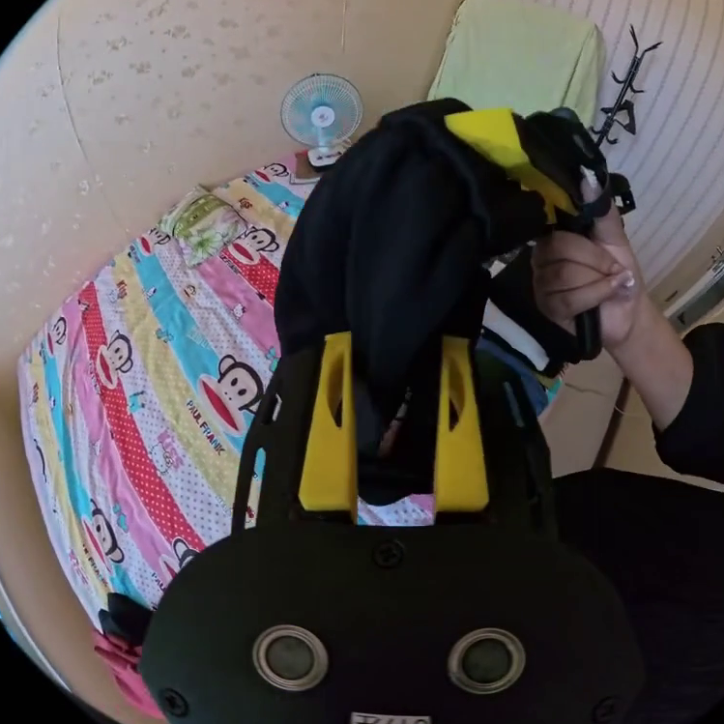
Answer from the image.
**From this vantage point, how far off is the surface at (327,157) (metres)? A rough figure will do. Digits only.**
1.02

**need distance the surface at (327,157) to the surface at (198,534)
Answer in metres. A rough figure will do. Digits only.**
1.38

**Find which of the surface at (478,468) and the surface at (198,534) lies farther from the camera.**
surface at (198,534)

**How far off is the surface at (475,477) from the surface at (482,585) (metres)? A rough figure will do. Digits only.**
0.03

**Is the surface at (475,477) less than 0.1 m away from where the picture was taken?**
Yes

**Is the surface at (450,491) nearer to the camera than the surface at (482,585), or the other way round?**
surface at (482,585)

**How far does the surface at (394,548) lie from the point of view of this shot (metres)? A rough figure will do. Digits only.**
0.05

